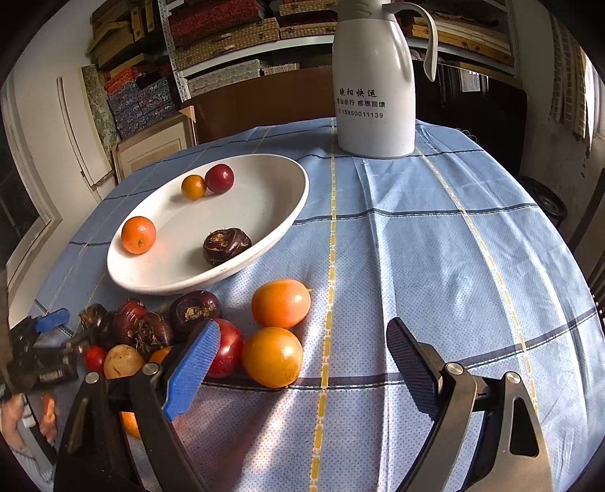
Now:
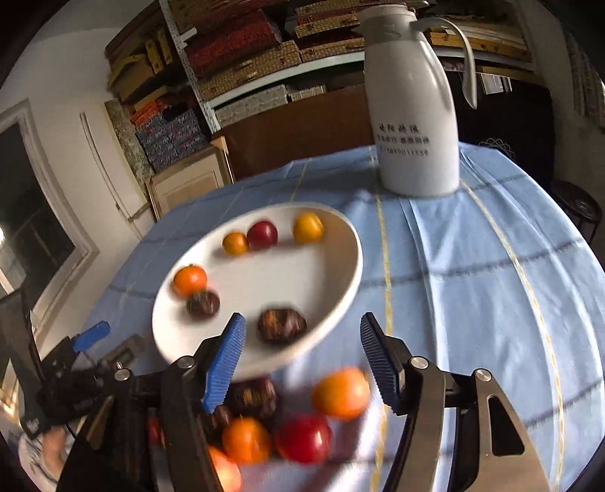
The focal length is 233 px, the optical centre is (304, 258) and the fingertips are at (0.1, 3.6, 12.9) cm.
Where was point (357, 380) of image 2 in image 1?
[297, 290]
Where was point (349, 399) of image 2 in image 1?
[287, 308]
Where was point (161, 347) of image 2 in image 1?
[112, 275]
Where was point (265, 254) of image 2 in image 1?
[221, 196]
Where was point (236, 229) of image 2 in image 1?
[195, 173]
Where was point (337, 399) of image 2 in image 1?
[274, 307]
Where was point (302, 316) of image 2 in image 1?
[247, 235]
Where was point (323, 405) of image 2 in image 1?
[261, 315]
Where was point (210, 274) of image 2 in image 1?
[166, 215]
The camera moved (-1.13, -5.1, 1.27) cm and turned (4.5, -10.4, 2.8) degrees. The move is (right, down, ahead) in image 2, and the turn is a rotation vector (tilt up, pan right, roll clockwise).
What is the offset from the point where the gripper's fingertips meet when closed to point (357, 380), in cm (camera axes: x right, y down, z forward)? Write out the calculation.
In image 1: (297, 290)
Lens distortion: too large to triangulate
Depth by eye ≈ 13.4 cm
Right of the camera ≈ 3.5 cm
Down from the camera ≈ 8.0 cm
Offset = (right, down, depth) - fingertips = (3.5, 8.0, 13.4) - (0.1, 3.6, 12.9) = (3.4, 4.4, 0.5) cm
Between the fingers? no
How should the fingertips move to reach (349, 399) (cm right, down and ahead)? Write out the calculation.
In image 1: (287, 308)
Lens distortion: too large to triangulate
Depth by eye ≈ 12.7 cm
Right of the camera ≈ 2.9 cm
Down from the camera ≈ 9.0 cm
Offset = (right, down, depth) - fingertips = (2.9, 9.0, 12.7) - (0.1, 3.6, 12.9) = (2.8, 5.4, -0.2) cm
Between the fingers? no
